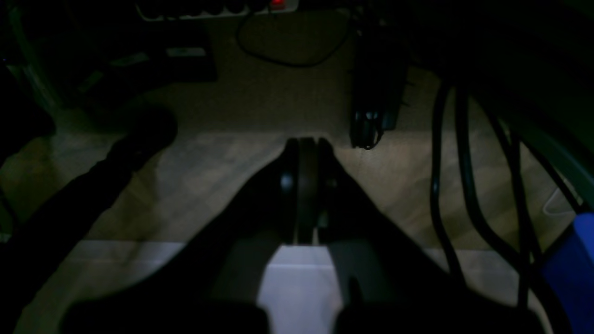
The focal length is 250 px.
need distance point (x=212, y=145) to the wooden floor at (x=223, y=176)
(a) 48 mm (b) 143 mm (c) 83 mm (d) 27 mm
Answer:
b
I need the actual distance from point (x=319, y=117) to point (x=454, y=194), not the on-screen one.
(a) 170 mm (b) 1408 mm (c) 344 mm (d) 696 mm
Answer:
d
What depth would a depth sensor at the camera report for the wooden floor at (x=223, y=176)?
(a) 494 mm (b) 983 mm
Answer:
b
